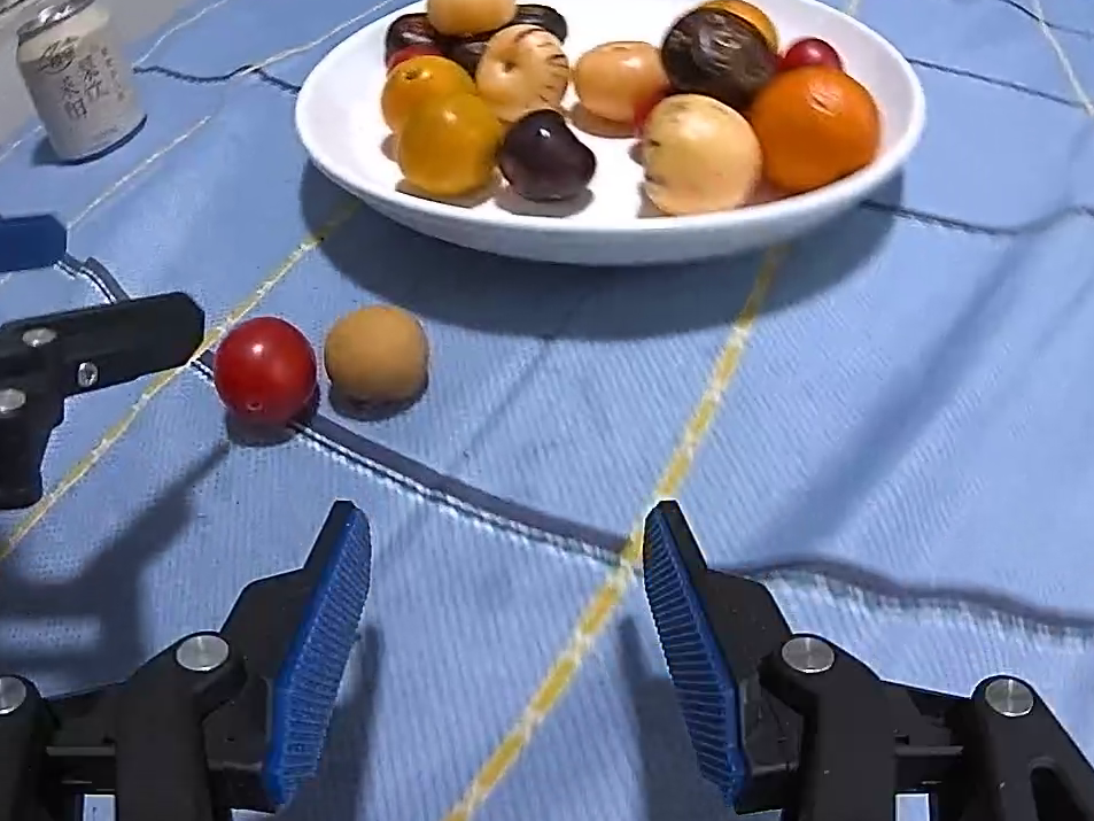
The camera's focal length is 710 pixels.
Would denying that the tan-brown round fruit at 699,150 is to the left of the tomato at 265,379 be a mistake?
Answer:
no
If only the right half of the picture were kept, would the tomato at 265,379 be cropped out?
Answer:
yes
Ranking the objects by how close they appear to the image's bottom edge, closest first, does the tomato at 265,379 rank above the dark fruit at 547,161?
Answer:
yes
